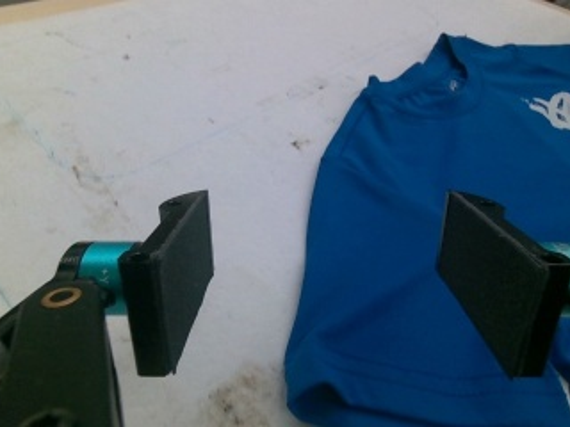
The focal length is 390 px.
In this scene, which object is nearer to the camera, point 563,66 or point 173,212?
point 173,212

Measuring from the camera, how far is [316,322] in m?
0.169

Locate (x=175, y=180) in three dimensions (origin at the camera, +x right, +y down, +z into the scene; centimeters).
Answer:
(-6.1, -1.8, 21.7)

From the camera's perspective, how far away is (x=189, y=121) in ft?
0.828

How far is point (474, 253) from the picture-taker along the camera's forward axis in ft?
0.303

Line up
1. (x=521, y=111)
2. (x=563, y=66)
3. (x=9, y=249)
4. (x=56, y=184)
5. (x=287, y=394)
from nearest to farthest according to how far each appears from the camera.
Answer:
1. (x=287, y=394)
2. (x=9, y=249)
3. (x=56, y=184)
4. (x=521, y=111)
5. (x=563, y=66)

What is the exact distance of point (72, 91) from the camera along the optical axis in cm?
26.0

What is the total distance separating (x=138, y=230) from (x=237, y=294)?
61mm

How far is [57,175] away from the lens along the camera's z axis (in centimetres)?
20.9

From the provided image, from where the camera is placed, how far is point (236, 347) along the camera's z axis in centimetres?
15.9

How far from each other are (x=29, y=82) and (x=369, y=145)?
0.231 m

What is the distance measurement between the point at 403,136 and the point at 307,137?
0.068 meters

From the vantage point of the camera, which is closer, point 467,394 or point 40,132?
point 467,394

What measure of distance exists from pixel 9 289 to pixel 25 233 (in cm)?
3.0

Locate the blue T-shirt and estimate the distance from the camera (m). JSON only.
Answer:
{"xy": [465, 178], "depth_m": 0.245}

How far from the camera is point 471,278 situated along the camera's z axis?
0.093 meters

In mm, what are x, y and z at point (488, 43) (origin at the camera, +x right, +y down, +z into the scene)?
(215, -179, 400)

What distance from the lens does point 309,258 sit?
191 mm
